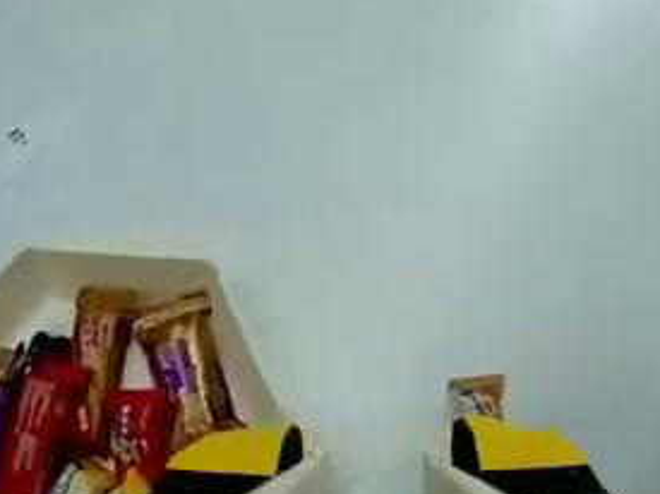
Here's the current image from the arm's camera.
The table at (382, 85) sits 34.7 centimetres from the camera.
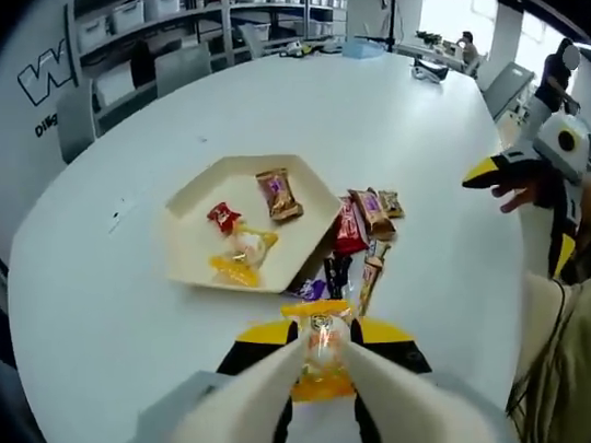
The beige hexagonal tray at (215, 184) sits 31.3 centimetres from the camera.
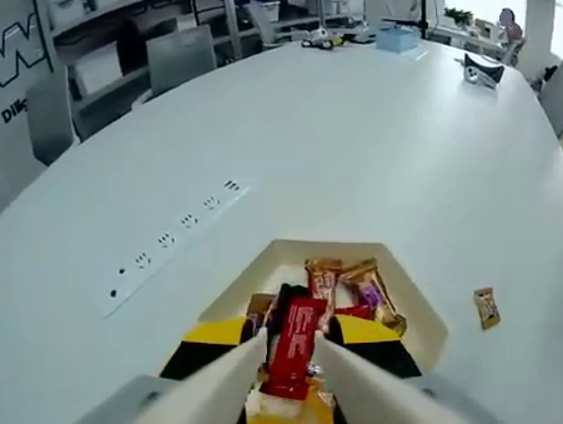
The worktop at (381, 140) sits 42.8 centimetres from the camera.
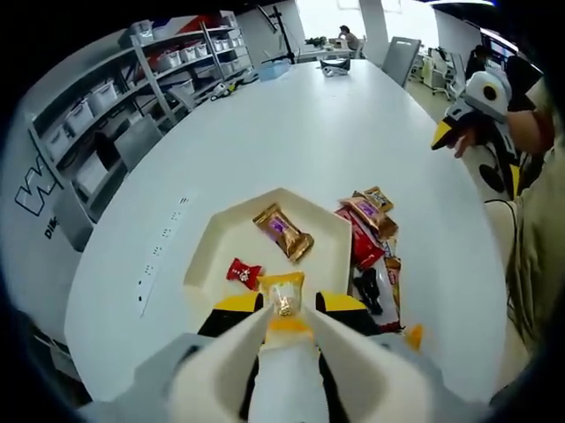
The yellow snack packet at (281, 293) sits 17.5 centimetres from the camera.
